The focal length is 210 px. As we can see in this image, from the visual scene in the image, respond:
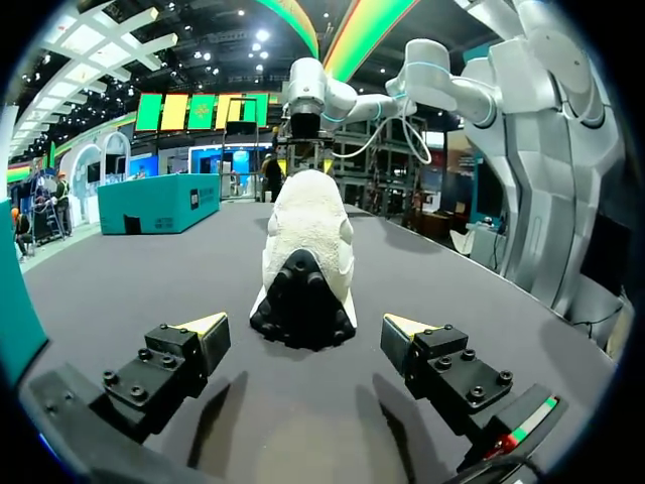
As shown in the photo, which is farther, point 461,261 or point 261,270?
point 461,261

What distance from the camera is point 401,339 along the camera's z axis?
0.078 m

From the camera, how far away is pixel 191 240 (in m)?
0.391

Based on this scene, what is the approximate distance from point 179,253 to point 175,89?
6.178 metres

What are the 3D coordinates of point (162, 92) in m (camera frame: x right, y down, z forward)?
(-4.014, -3.917, 3.442)

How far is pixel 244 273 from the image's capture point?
0.877ft

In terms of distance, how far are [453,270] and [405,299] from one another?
0.155 m

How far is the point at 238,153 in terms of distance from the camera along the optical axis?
4278 millimetres

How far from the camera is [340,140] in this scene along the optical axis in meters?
2.296

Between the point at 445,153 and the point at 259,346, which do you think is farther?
the point at 445,153

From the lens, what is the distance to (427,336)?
0.067 m

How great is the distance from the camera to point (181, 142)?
4.317 m

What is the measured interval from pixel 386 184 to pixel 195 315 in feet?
9.128

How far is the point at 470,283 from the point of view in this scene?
258 millimetres

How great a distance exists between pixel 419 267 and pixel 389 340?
0.859ft

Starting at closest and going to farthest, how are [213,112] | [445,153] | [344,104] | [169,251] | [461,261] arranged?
[169,251], [461,261], [344,104], [445,153], [213,112]

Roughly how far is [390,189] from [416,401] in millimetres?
2880

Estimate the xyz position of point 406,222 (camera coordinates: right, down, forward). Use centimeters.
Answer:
(135.7, -28.5, 297.7)

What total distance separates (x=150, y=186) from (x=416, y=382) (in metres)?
0.562

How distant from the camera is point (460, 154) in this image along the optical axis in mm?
3271

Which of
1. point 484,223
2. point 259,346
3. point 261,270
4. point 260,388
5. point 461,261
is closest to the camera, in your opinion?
point 260,388

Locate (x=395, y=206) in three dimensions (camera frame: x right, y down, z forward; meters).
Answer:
(1.192, -0.526, 3.002)
